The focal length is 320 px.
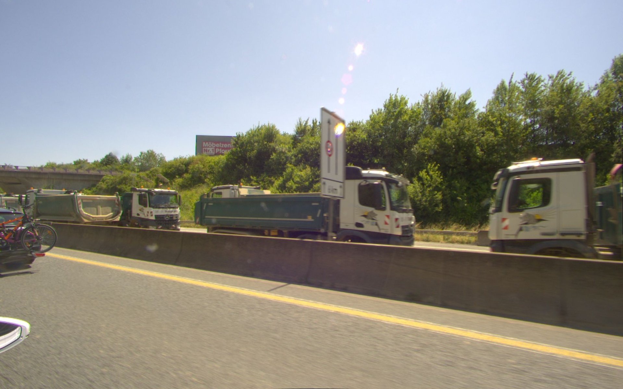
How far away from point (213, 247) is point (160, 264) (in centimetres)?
162

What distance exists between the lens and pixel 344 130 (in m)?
8.27

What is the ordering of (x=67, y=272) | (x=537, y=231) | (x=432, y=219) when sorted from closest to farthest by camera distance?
(x=67, y=272)
(x=537, y=231)
(x=432, y=219)

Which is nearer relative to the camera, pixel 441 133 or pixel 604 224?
pixel 604 224

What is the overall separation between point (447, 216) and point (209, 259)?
23392 millimetres

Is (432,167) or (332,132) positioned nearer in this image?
(332,132)

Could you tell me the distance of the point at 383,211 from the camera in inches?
382

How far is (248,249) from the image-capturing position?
284 inches

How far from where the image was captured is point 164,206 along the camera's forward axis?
20234 millimetres

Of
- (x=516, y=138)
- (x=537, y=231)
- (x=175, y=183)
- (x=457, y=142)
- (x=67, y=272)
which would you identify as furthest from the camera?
(x=175, y=183)

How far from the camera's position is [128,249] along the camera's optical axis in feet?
31.4

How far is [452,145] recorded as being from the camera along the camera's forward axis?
93.5 ft

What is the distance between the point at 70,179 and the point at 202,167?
36.0 meters

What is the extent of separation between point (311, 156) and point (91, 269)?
34142mm

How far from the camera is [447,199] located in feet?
86.2

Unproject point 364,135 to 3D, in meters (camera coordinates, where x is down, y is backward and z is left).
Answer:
(-7.31, -37.50, -6.24)

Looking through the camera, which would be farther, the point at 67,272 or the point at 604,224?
the point at 604,224

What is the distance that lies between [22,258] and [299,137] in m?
41.9

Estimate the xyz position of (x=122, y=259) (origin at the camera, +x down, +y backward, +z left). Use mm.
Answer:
(1576, -8780, 5209)

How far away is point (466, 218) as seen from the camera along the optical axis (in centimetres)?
2531

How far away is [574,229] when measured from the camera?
7.39 metres

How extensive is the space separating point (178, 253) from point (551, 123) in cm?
3262

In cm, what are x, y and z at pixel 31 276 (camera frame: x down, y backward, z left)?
(153, -670, 589)
